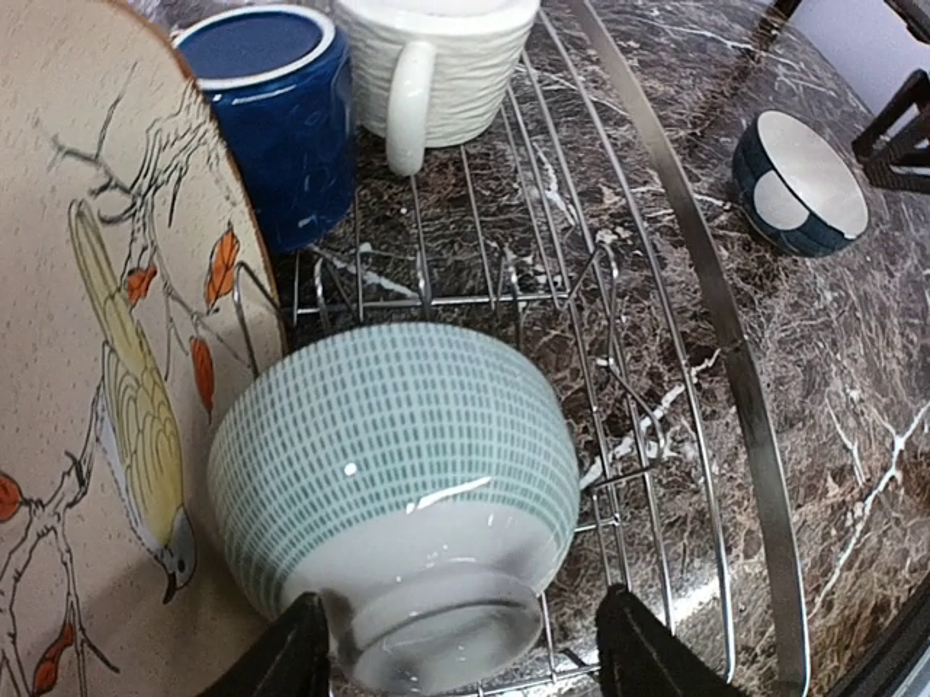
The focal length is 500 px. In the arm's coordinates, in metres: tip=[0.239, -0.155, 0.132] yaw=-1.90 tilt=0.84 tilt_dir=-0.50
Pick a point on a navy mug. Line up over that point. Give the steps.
Navy mug: pixel (269, 64)
Spot straight below the gripper: (464, 614)
Gap right in the picture ≈ -0.066 m
Gap up in the picture ≈ 0.168 m
Picture right, in the arm's axes = (cos(yaw), sin(yaw)) = (cos(-1.90), sin(-1.90)) = (-0.323, -0.946)
Picture up, in the arm's axes = (-sin(yaw), cos(yaw)) = (0.946, -0.323)
Move = gap right · picture right + gap up · picture up = -0.066 · (-0.323, -0.946) + 0.168 · (0.946, -0.323) = (0.180, 0.008) m
New position = tip + move = (0.239, -0.155) + (0.180, 0.008) = (0.419, -0.147) m
Length of the move = √(0.180² + 0.008²) = 0.180 m
Lined up before the move (within 0.02 m)? 0.180 ≥ 0.02, so no
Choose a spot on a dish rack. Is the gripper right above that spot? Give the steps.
Dish rack: pixel (560, 279)
Spot straight below the gripper: (464, 614)
Gap right in the picture ≈ 0.080 m
Gap up in the picture ≈ 0.156 m
Picture right, in the arm's axes = (cos(yaw), sin(yaw)) = (cos(-1.90), sin(-1.90)) = (-0.323, -0.946)
Picture up, in the arm's axes = (-sin(yaw), cos(yaw)) = (0.946, -0.323)
Move = gap right · picture right + gap up · picture up = 0.080 · (-0.323, -0.946) + 0.156 · (0.946, -0.323) = (0.122, -0.126) m
New position = tip + move = (0.239, -0.155) + (0.122, -0.126) = (0.361, -0.281) m
Length of the move = √(0.122² + (-0.126)²) = 0.175 m
Lined up (within 0.02 m)? 0.175 ≥ 0.02, so no
